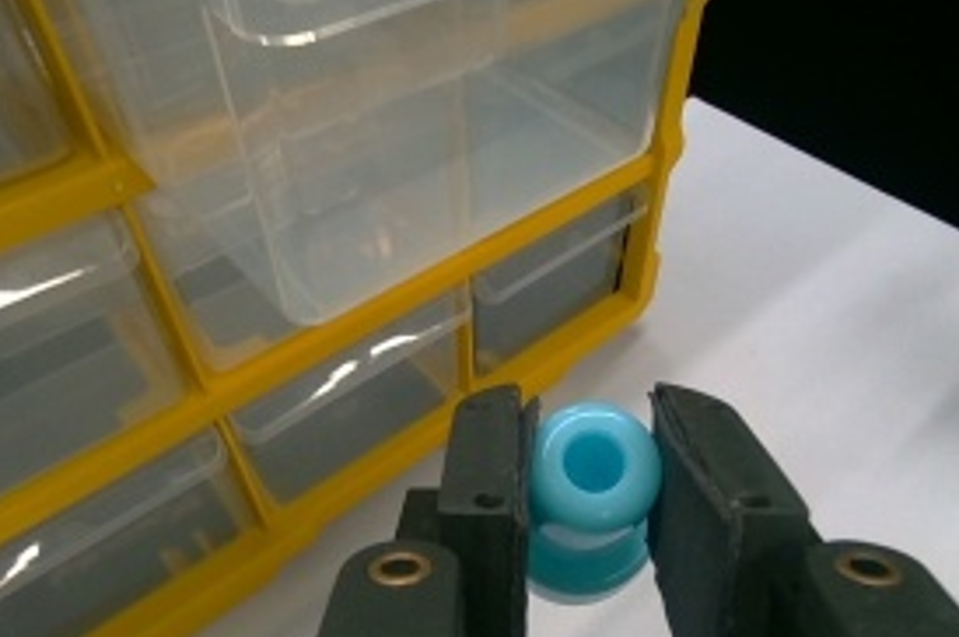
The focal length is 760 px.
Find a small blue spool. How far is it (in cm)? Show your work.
Pixel: (596, 502)
Edges: (595, 400), (595, 600)
Apparent span = 600 - 400 = 200 px
Real span ~ 2.7 cm
Distance = focal length * real span / apparent span = 760 * 2.7 / 200 = 10.3 cm
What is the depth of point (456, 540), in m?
0.077
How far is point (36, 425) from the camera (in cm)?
23.4
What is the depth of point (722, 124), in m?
0.620
